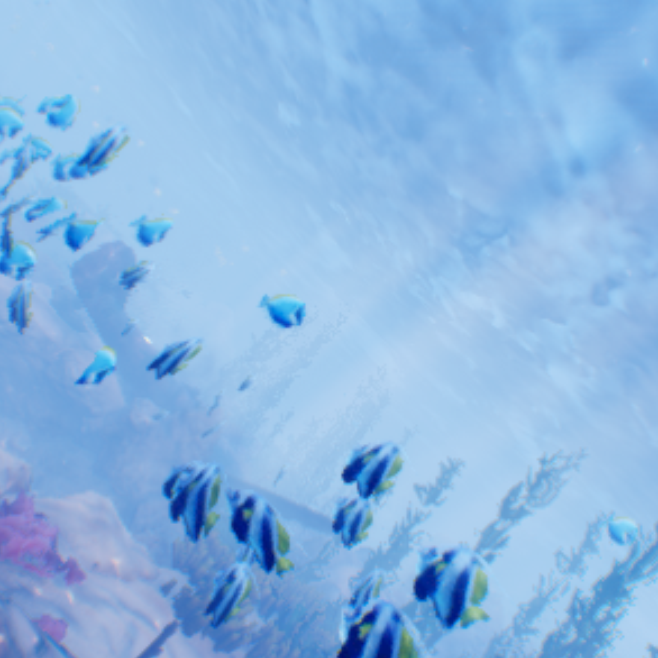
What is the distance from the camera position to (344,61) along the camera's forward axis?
23.2m

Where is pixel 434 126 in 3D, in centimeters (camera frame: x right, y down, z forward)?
(323, -618, 2172)

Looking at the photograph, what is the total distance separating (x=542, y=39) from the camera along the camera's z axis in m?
14.8

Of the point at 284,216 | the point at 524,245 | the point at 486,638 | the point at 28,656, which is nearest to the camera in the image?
the point at 28,656

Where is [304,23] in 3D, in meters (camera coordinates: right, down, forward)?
(-0.79, -10.07, 23.46)

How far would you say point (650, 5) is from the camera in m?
12.0

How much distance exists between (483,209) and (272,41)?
10.6 metres

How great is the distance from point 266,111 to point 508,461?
32842 mm

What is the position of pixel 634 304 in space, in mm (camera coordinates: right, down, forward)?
(8705, -727, 20299)

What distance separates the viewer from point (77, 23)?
57.4 m

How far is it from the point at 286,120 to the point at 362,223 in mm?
6442

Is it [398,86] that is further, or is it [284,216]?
[284,216]

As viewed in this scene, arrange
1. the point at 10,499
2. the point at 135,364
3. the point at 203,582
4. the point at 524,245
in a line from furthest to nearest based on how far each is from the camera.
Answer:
the point at 524,245 → the point at 135,364 → the point at 203,582 → the point at 10,499

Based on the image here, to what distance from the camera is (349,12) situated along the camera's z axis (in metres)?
20.5

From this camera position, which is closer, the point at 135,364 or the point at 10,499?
the point at 10,499

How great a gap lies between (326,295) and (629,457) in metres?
35.0

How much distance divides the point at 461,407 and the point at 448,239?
26.6m

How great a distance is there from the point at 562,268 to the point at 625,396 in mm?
6816

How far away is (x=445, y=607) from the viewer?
4.67 metres

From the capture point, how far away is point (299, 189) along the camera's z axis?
1618 inches

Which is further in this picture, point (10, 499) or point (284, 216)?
point (284, 216)

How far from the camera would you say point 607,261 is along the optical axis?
64.5 feet

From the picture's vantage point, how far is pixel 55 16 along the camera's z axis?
63.8 m
